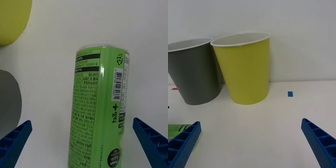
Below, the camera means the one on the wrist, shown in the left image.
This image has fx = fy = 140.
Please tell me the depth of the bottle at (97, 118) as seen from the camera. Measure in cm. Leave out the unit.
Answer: 13.6
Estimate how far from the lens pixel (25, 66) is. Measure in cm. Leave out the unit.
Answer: 28.1
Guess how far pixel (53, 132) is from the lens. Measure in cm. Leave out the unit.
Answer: 23.9
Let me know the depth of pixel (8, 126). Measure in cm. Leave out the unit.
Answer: 26.4
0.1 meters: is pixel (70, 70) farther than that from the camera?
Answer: yes
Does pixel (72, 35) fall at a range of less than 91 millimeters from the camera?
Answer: no
